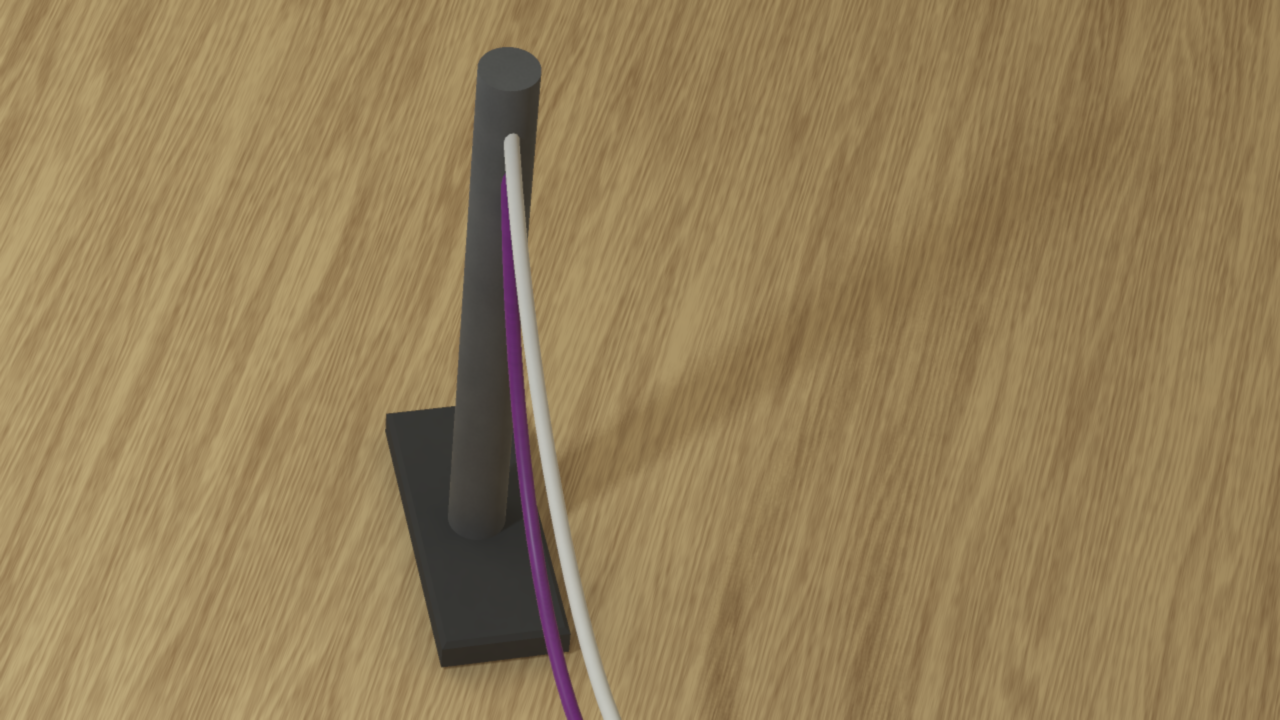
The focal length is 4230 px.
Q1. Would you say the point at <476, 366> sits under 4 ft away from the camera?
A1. no

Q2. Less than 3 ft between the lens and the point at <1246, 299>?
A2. no

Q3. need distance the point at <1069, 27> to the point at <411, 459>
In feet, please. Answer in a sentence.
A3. The actual distance between the point at <1069, 27> and the point at <411, 459> is close to 1.3 ft.

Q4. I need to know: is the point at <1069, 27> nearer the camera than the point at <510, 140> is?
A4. no

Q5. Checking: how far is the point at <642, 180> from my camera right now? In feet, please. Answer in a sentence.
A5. The point at <642, 180> lies at roughly 6.0 ft from the camera.

